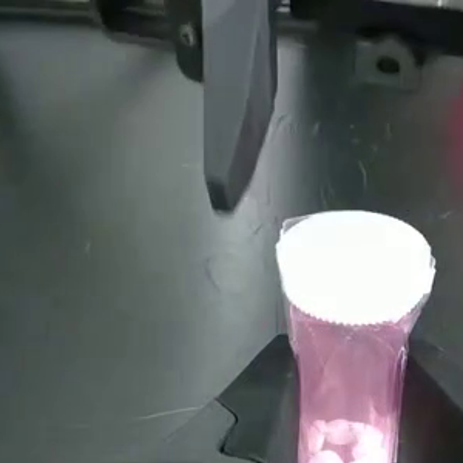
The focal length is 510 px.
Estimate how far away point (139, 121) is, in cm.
38.9
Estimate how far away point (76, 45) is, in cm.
43.8
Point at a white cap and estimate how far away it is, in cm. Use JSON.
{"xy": [354, 256], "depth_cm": 8.6}
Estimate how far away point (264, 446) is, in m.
0.062
